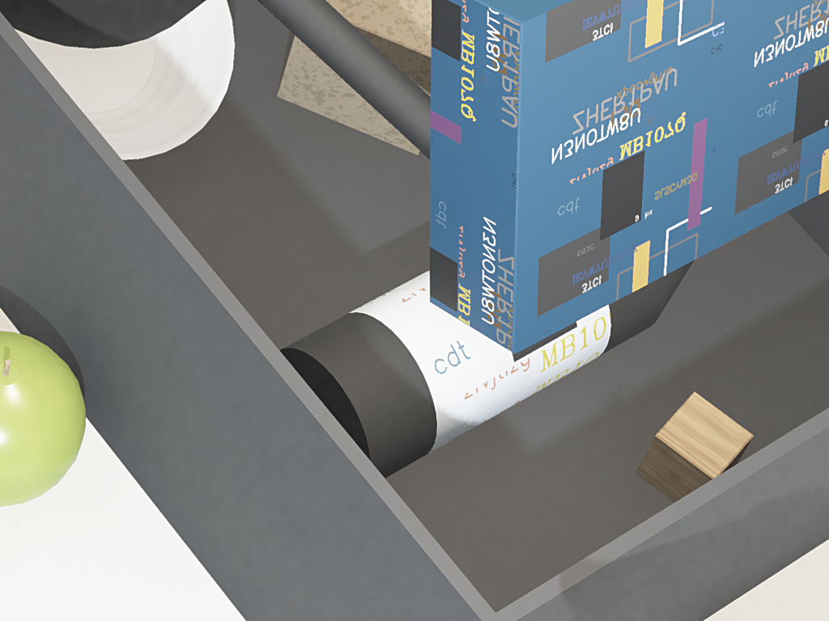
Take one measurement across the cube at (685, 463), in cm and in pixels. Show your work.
Physical size: about 4.9 cm
Opposite edges: (663, 493), (723, 413)
Apparent size = sqrt((723 - 663)^2 + (493 - 413)^2) = 100 px
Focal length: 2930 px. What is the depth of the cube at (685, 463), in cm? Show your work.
Depth = focal length * physical size / apparent size = 2930 * 4.9 / 100 = 143.6 cm
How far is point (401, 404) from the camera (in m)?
1.33
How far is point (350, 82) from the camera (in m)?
1.37
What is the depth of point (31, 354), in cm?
130.5
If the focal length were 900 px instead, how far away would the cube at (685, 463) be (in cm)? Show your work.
Depth = focal length * physical size / apparent size = 900 * 4.9 / 100 = 44.1 cm
